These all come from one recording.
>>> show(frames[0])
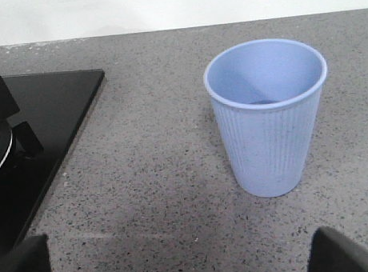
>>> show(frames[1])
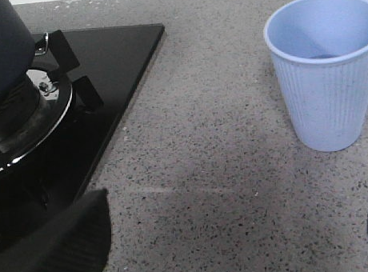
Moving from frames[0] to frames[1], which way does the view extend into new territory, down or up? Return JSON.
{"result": "down"}

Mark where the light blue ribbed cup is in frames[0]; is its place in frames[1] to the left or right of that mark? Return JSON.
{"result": "right"}

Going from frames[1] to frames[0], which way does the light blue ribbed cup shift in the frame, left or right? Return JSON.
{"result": "left"}

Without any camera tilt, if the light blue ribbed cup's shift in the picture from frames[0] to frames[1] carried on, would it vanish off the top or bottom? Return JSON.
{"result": "top"}

